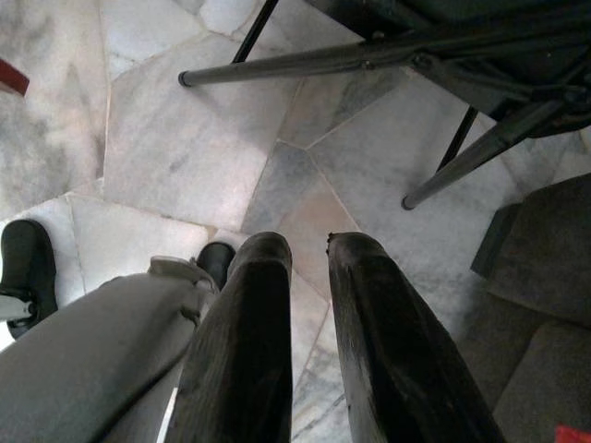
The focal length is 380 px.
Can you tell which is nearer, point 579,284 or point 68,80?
point 579,284

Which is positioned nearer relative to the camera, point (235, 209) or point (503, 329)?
point (503, 329)

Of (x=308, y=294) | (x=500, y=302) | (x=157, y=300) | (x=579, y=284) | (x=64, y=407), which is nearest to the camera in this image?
(x=64, y=407)

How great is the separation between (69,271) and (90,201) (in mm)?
122

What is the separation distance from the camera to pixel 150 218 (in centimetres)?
63.0

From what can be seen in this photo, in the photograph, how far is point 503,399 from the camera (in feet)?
1.501

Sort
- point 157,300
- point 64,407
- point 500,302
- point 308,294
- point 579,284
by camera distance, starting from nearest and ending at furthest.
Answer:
point 64,407 → point 157,300 → point 579,284 → point 500,302 → point 308,294

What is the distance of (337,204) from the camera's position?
0.666 metres

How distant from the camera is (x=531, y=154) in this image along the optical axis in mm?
707

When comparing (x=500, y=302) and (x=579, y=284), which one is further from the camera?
(x=500, y=302)

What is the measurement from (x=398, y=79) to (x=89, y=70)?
1.754 feet

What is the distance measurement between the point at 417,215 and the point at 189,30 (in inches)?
20.24

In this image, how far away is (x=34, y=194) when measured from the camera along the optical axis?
1.991 ft

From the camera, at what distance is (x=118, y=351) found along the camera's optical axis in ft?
0.545

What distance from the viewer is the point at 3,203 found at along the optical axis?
0.602m

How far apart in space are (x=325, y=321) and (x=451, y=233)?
11.29 inches

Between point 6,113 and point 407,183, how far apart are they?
2.258 ft

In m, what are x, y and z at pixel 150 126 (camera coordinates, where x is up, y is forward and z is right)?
(0.153, 0.626, -0.241)

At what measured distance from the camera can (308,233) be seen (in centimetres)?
66.2

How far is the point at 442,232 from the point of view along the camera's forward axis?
2.262 ft

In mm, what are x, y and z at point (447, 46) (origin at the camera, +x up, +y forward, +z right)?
(118, 254, 107)

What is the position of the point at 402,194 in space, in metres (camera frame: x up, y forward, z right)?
(0.042, 0.678, 0.200)

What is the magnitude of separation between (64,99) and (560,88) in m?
0.675
